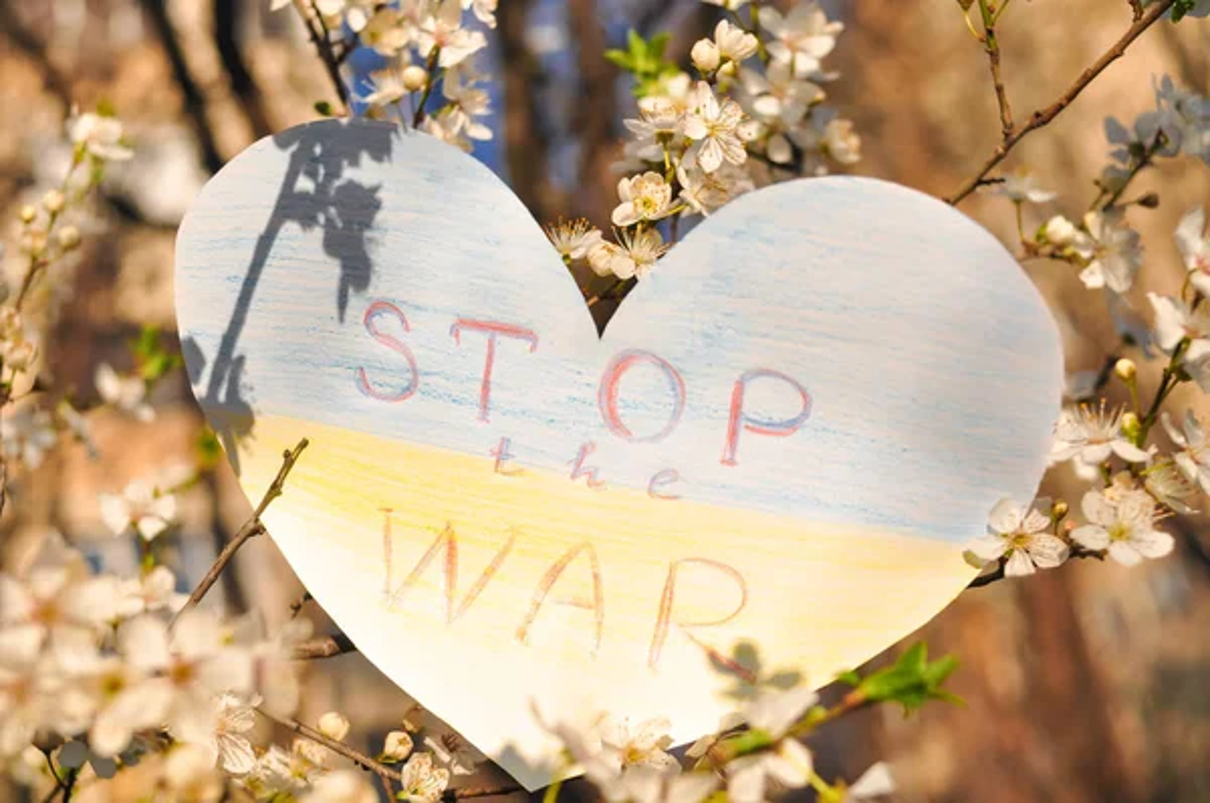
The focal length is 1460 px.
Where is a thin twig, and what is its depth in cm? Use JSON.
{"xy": [247, 527], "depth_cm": 31.3}
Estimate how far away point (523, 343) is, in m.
0.33
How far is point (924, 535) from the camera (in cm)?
32.2
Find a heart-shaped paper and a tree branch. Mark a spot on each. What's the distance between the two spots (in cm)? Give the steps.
Heart-shaped paper: at (614, 442), depth ~ 32.9 cm
Tree branch: at (376, 763), depth ~ 32.6 cm
Gap across the image ~ 8.9 cm
Depth gap = 32.9 - 32.6 = 0.3 cm
Straight-line distance = sqrt(gap across the image**2 + depth gap**2) = sqrt(8.9**2 + 0.3**2) = 8.9 cm
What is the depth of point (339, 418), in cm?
34.1
